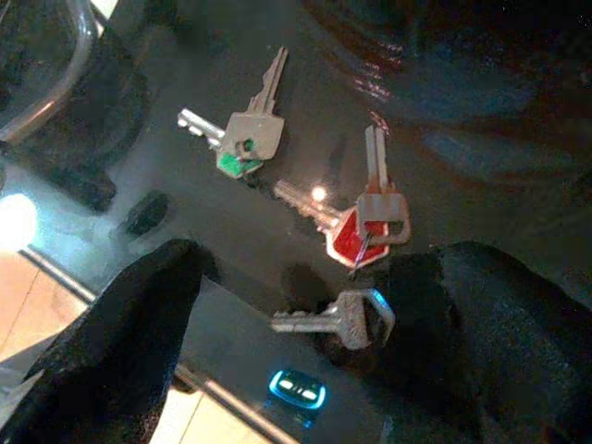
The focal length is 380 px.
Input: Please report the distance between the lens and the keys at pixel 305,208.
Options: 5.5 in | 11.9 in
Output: 5.5 in
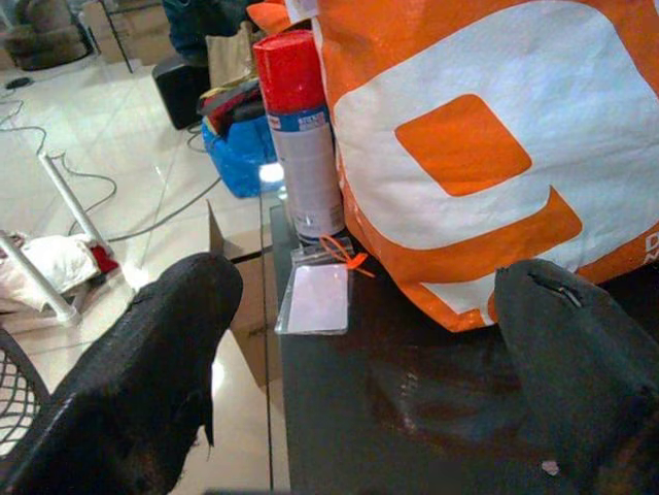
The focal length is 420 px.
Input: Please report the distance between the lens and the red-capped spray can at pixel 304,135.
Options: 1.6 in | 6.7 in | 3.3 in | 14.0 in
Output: 14.0 in
